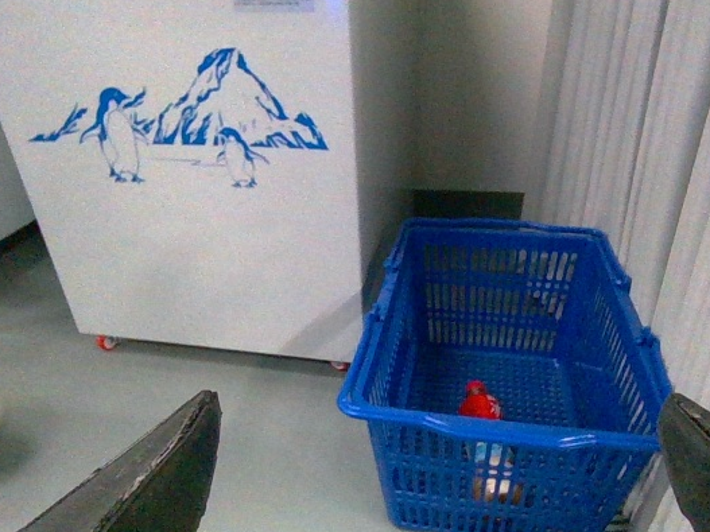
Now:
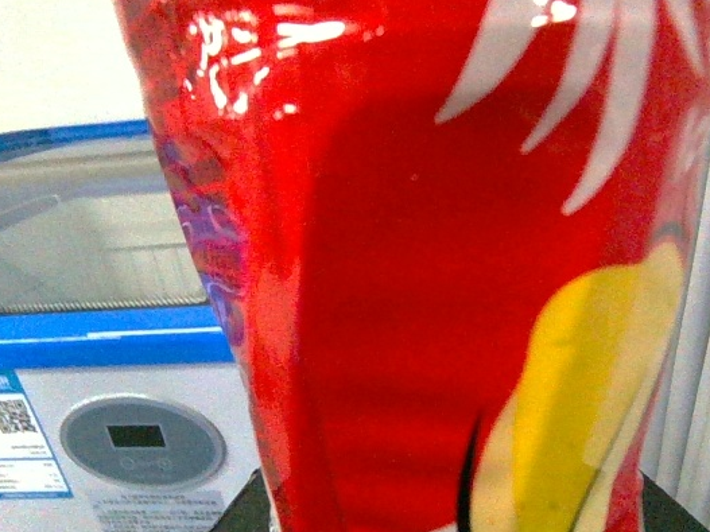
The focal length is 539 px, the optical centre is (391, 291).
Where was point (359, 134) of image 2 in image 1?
out of view
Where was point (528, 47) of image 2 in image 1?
out of view
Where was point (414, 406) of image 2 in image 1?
out of view
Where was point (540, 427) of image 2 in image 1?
out of view
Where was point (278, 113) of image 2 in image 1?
out of view
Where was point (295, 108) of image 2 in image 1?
out of view
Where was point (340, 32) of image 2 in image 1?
out of view
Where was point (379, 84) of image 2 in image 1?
out of view
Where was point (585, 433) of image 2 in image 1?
out of view
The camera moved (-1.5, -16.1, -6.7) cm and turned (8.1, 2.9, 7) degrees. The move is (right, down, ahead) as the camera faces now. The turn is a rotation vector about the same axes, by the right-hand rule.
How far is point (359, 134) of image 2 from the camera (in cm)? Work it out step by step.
Same point in image 1: out of view, so can't triangulate
Depth by eye ~ 5.7 cm
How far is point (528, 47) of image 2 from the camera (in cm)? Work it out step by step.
Same point in image 1: out of view, so can't triangulate
Depth by eye ~ 5.5 cm
